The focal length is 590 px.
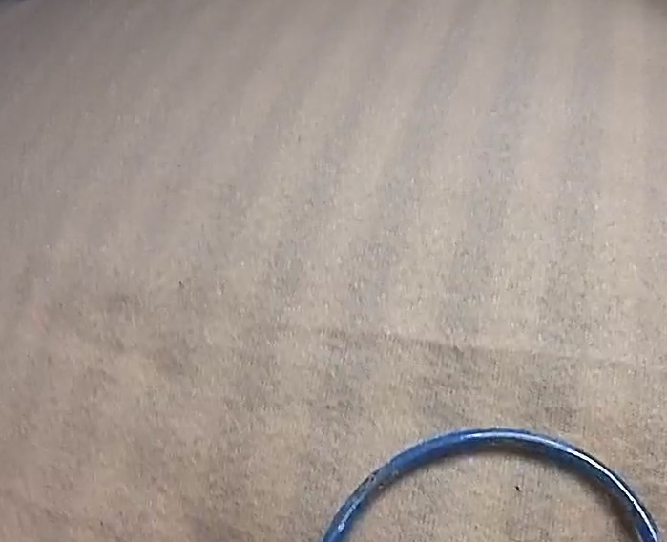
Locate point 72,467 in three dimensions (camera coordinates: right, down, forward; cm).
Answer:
(-6.6, 4.4, 12.9)

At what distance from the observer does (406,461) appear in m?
0.11

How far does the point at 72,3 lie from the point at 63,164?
13.3cm

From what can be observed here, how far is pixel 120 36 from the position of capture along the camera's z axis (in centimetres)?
22.5

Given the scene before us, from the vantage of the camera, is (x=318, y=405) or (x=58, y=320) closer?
(x=318, y=405)

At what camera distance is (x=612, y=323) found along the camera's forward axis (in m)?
0.12

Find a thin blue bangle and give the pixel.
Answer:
(501, 435)

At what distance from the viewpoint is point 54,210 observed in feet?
0.58

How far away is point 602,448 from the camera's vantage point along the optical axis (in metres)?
0.10

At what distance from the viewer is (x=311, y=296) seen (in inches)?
5.38

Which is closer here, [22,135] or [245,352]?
[245,352]

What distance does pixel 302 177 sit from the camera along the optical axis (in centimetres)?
15.7

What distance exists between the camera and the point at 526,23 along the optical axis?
0.18 metres

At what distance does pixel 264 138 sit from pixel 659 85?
118 millimetres

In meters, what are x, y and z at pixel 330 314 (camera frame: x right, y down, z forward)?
(-0.001, 0.010, 0.133)

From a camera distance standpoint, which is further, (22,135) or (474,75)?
(22,135)
